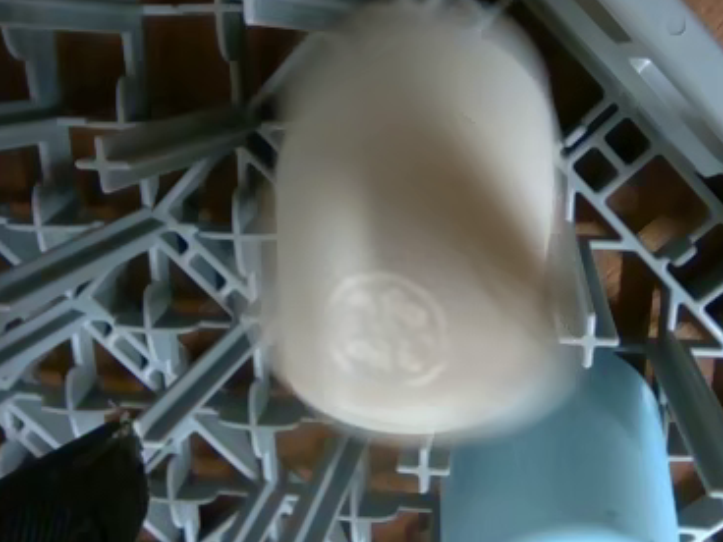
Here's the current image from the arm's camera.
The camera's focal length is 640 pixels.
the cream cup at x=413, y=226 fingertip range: 0.05 meters
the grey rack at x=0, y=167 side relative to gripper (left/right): left
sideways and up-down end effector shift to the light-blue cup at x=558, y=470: right by 0.03 meters and down by 0.05 meters
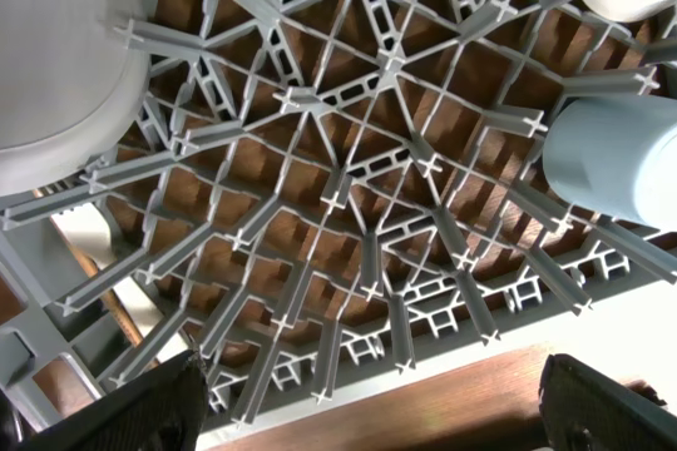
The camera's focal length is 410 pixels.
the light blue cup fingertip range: 0.17 meters
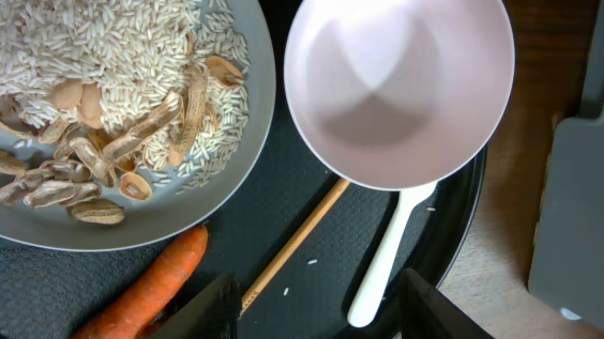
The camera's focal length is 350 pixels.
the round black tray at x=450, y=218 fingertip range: 0.19 meters
